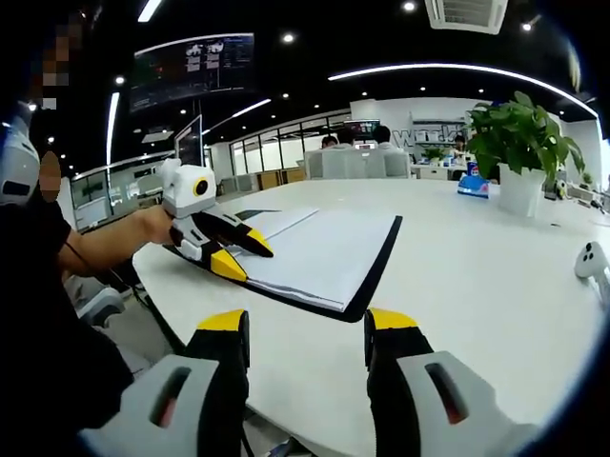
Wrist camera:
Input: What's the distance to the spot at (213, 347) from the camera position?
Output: 63 mm
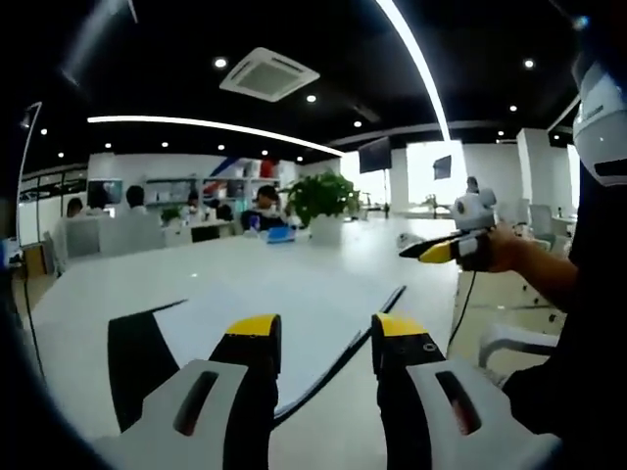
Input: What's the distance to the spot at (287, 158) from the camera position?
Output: 6491 mm
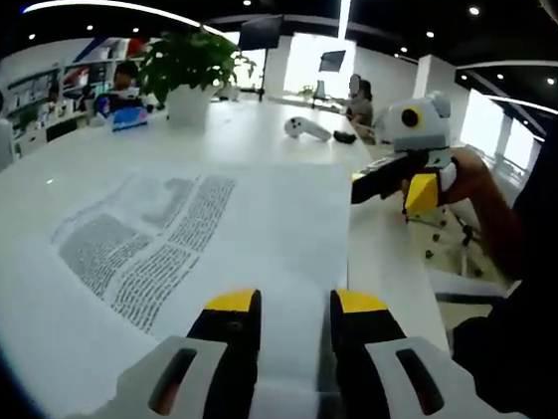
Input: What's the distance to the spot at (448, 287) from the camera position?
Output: 235 mm
